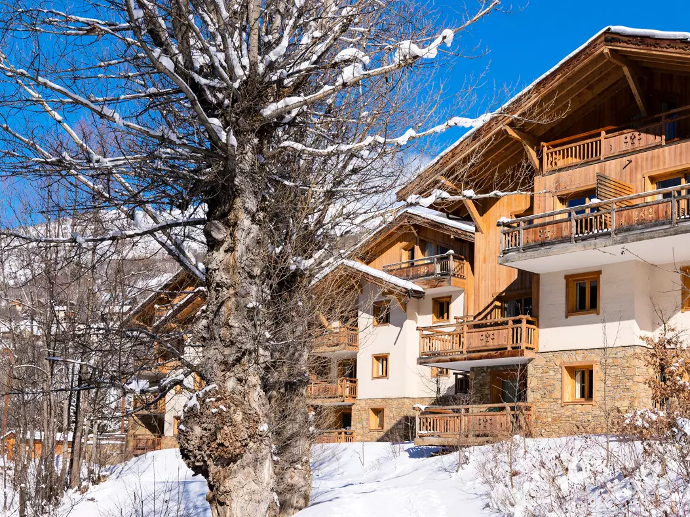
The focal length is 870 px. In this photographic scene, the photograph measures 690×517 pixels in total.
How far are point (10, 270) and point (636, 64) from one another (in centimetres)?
1985

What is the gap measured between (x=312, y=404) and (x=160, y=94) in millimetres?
25629

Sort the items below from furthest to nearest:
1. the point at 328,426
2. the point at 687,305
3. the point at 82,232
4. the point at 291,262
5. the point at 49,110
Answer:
1. the point at 328,426
2. the point at 687,305
3. the point at 82,232
4. the point at 291,262
5. the point at 49,110

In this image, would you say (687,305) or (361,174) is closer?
(361,174)

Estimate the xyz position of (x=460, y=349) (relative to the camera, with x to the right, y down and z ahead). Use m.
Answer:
(3.84, 3.03, 28.79)

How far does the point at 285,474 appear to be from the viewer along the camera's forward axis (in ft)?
49.2

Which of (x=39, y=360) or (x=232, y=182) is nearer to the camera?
(x=232, y=182)

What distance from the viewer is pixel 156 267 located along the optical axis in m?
25.7

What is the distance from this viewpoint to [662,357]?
66.9 ft

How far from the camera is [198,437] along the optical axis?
8856 mm

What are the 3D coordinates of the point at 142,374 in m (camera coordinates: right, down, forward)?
(-3.10, 1.79, 13.26)

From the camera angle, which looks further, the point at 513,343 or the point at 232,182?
the point at 513,343

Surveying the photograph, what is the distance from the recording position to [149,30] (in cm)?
936

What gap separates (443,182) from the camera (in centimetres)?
1321

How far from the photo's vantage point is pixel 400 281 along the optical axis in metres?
17.8

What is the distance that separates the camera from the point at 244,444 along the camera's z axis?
8.94 m

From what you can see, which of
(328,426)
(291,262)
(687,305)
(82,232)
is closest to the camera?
(291,262)

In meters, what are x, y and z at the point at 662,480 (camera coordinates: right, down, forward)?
(3.58, 2.50, 9.66)

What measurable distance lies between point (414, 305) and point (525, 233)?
27.7 ft

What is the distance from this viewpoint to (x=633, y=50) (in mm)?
24018

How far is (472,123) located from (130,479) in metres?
18.2

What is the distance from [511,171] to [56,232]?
16.8 meters

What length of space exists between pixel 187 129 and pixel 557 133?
1978 cm
